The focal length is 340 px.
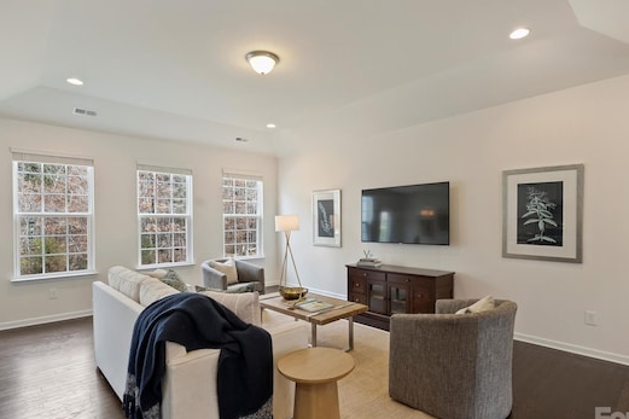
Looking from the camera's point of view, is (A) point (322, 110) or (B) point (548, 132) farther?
(A) point (322, 110)

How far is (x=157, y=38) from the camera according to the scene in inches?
114

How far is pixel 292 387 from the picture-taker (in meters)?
2.28

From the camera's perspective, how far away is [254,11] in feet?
8.20

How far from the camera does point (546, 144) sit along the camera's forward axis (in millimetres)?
3532

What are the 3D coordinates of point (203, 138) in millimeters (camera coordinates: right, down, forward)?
(-1850, -1188, 5906)

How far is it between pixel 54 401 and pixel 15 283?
2748mm

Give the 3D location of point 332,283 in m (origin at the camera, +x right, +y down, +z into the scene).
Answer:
(0.34, 1.31, 5.98)

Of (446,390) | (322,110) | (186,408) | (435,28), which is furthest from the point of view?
(322,110)

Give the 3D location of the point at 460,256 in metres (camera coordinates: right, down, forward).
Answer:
(1.86, 0.60, 4.21)

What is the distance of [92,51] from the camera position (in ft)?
10.3

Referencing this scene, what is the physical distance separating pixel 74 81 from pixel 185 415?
12.0ft

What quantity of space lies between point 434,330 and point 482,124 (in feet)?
9.27

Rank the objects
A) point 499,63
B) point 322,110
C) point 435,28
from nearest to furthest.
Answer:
point 435,28, point 499,63, point 322,110

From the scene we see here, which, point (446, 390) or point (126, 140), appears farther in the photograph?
point (126, 140)

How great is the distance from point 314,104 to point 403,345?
3212 millimetres

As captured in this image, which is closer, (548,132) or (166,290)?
(166,290)

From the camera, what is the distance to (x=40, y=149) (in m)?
4.83

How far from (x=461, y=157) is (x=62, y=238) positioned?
557 centimetres

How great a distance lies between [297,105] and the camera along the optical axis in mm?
4584

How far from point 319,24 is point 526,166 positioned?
106 inches

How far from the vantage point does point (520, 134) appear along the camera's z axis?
372cm

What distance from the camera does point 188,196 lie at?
610 cm
